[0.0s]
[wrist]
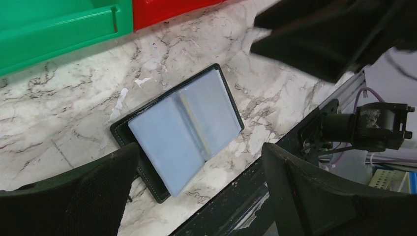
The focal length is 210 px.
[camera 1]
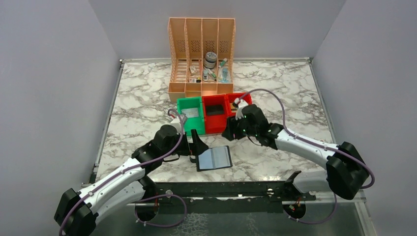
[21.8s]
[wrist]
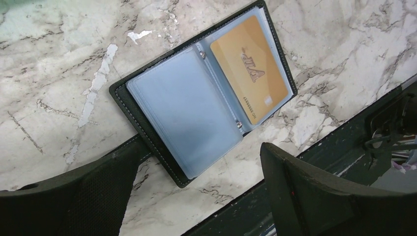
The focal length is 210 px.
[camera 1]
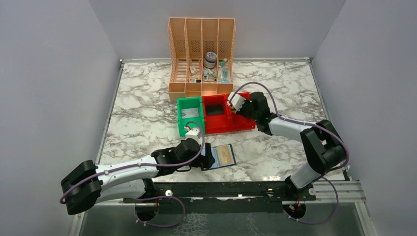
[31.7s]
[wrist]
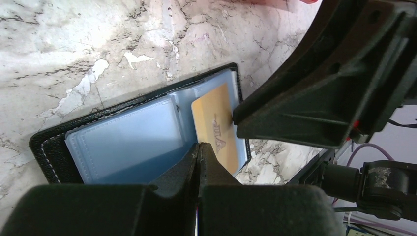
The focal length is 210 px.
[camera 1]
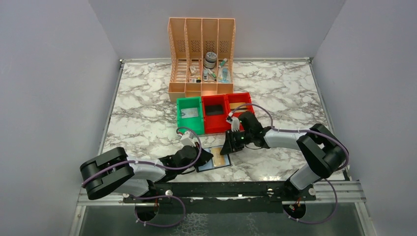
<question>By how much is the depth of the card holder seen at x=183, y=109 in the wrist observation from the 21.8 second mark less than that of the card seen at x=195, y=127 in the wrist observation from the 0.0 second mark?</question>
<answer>3.4 inches.</answer>
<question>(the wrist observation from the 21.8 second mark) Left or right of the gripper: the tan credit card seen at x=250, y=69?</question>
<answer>Right.</answer>
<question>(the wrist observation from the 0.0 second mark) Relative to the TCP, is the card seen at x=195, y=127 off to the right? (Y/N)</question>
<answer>N.</answer>
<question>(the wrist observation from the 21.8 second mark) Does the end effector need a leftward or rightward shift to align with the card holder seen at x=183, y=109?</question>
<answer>Left.</answer>
